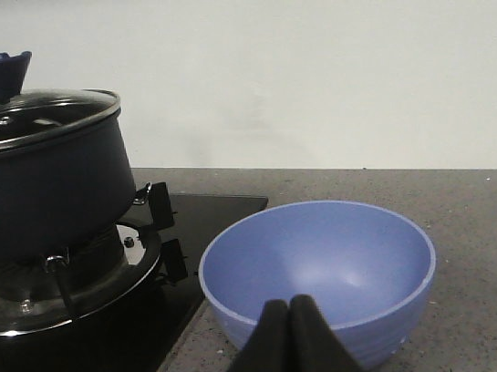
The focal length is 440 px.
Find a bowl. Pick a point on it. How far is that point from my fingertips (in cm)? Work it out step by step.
Where the fingertips would meet: at (293, 330), depth ~ 11.7 cm
Bowl: at (357, 255), depth ~ 35.2 cm
Ahead = object depth - fingertip depth = 35.2 - 11.7 = 23.5 cm
Right of the fingertips ~ 5.2 cm
Down from the fingertips ~ 0.5 cm
Total distance = sqrt(ahead**2 + right**2 + down**2) = sqrt(23.5**2 + 5.2**2 + 0.5**2) = 24.1 cm
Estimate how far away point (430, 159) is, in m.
0.579
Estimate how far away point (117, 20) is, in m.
0.567
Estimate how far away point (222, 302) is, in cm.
29.3
